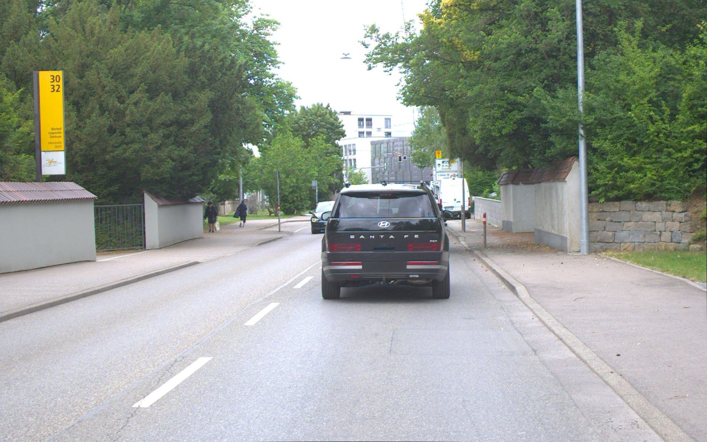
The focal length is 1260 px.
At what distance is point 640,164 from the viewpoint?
28.1 meters

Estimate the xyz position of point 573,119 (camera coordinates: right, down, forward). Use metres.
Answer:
(5.05, -2.18, 28.63)

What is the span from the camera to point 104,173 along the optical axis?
141 ft

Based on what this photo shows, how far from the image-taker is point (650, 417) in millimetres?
8869

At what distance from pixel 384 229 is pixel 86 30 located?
2804cm

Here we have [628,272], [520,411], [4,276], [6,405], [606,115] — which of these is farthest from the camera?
[606,115]

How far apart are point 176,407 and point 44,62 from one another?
36423 mm

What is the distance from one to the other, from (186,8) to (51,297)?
3374 centimetres

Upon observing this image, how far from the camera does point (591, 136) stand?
2851 cm

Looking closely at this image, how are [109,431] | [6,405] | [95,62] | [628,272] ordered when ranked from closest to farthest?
[109,431]
[6,405]
[628,272]
[95,62]

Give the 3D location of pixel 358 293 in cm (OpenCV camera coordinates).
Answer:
(11, 111, 1830)

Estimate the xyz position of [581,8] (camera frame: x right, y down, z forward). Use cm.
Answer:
(523, -469, 2859)

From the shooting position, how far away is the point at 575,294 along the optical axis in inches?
755

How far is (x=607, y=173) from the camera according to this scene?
28.6m

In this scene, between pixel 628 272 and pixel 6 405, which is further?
pixel 628 272

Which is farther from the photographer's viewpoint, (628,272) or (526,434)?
(628,272)

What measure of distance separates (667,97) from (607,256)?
3804mm

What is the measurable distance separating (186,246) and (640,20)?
819 inches

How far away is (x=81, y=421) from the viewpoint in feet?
28.5

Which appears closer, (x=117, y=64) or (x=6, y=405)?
(x=6, y=405)

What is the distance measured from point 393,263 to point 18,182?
1676cm

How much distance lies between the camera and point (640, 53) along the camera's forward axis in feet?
99.8

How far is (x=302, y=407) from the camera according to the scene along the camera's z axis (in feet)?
31.0
